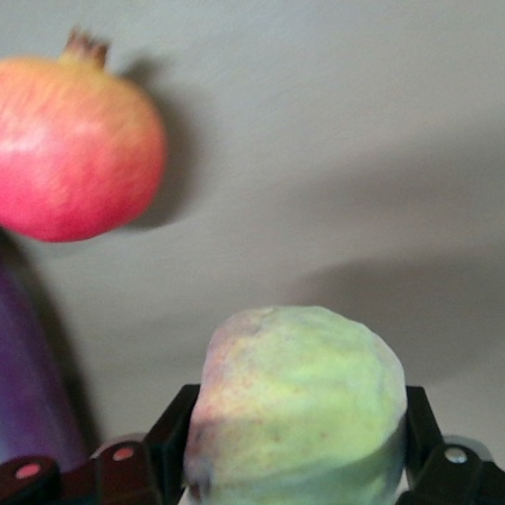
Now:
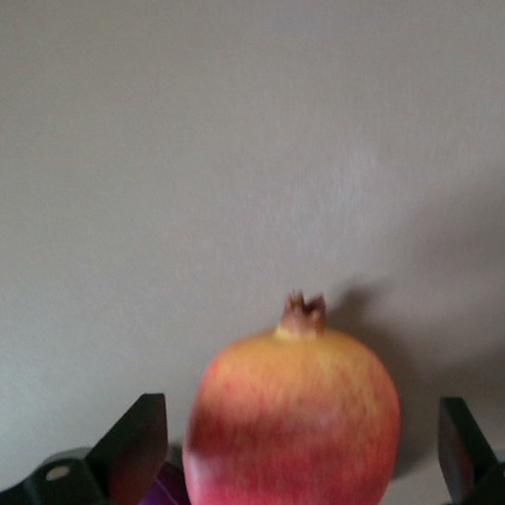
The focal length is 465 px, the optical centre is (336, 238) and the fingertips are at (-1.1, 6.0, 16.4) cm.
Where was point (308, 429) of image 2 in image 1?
[69, 116]
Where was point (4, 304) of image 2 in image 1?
out of view
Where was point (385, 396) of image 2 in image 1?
[147, 122]
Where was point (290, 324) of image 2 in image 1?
[71, 51]
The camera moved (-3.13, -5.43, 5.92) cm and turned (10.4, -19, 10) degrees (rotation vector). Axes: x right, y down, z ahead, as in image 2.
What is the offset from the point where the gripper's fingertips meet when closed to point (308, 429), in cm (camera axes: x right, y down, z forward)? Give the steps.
Same point in image 1: (69, 116)
Lens distortion: small
Corrected for the turn = (69, 116) rotated by (-10.4, 19, -10) degrees = (242, 241)
Shift in y = 241 - 429 = -188 px
Pixels from centre = 241 - 238 = 3 px
Depth = (focal length * move down - pixels from centre * move ahead) / shift = (465 * (-5.43) - 3 * 5.92) / (-188) = (-2524.95 - 17.76) / (-188) = -2542.71 / (-188) = 13.5 cm
Right of the camera = (x - centre x) * depth / focal length = (308 - 336) * 13.5 / 465 = -0.8 cm
Down from the camera = (y - centre y) * depth / focal length = (429 - 238) * 13.5 / 465 = 5.5 cm
From the fingertips = (right, down, depth) - fingertips = (-0.8, 5.5, 13.5) - (-1.1, 6.0, 16.4) = (0.3, -0.5, -2.9) cm
Between the fingers? maybe
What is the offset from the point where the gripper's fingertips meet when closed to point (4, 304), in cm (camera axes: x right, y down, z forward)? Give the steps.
Same point in image 1: out of view, so can't triangulate
Estimated depth ≈ 25.1 cm
Right of the camera ≈ -18.2 cm
Down from the camera ≈ 3.6 cm
From the fingertips = (right, down, depth) - fingertips = (-18.2, 3.6, 25.1) - (-1.1, 6.0, 16.4) = (-17.1, -2.4, 8.7) cm
Between the fingers? no
